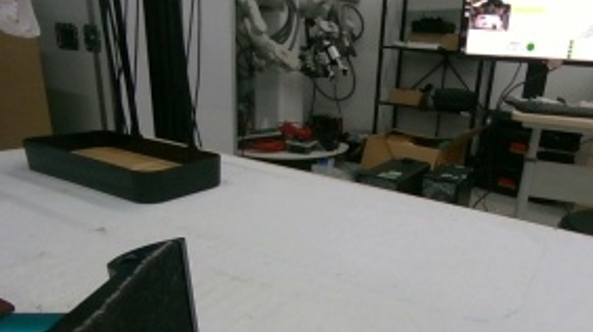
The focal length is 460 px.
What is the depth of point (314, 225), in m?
0.382
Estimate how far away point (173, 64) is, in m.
1.314
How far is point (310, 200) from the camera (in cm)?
44.4
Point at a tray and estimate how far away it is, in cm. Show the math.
Pixel: (68, 158)
Opposite edges: (27, 148), (217, 184)
Size in the image = sqrt((217 - 27)^2 + (184 - 148)^2) = 193 px
True size: about 19.8 cm
Distance = focal length * true size / size in the image = 460 * 19.8 / 193 = 47.2 cm
